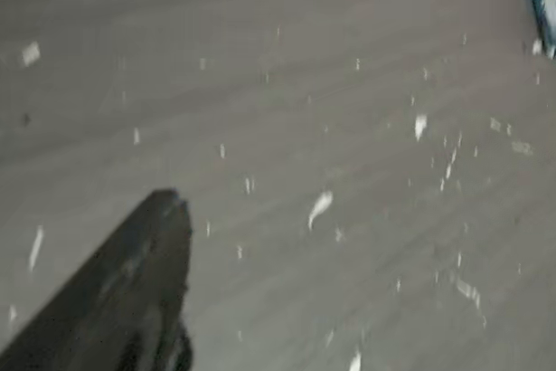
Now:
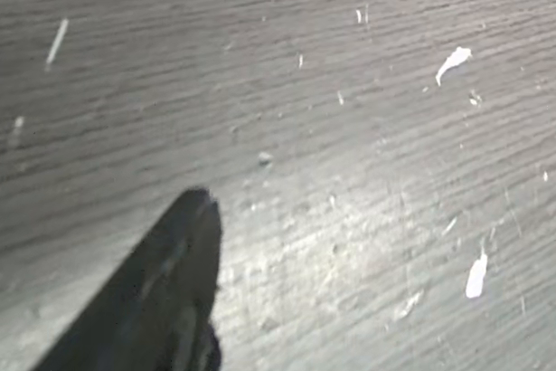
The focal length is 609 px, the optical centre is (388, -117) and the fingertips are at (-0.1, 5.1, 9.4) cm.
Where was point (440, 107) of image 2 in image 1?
[313, 244]
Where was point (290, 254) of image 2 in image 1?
out of view
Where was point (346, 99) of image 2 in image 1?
[243, 251]
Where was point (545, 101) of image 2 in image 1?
[392, 225]
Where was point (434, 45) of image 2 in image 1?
[305, 197]
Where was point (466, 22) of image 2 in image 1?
[327, 174]
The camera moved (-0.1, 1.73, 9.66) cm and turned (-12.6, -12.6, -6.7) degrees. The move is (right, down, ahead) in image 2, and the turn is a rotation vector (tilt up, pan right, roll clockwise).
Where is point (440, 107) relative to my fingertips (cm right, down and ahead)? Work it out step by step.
In image 1: (313, 244)
Lens distortion: small, but non-square pixels can throw off triangulation
Estimated depth ~ 18.9 cm
Right of the camera ~ 1.6 cm
Down from the camera ~ 6.5 cm
Offset = (right, down, depth) - fingertips = (1.6, 6.5, 18.9) - (-0.1, 5.1, 9.4) = (1.7, 1.4, 9.5) cm
Between the fingers? no
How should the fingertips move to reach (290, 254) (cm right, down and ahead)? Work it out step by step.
In image 1: out of view, so can't triangulate
Estimated depth ~ 15.6 cm
Right of the camera ~ -2.5 cm
Down from the camera ~ 8.9 cm
Offset = (right, down, depth) - fingertips = (-2.5, 8.9, 15.6) - (-0.1, 5.1, 9.4) = (-2.4, 3.8, 6.2) cm
Between the fingers? no
